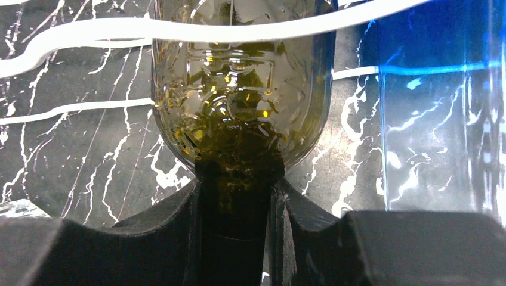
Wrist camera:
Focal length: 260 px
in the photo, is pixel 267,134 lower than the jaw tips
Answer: No
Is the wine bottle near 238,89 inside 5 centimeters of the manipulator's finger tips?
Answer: No
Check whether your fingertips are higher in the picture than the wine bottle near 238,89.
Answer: No
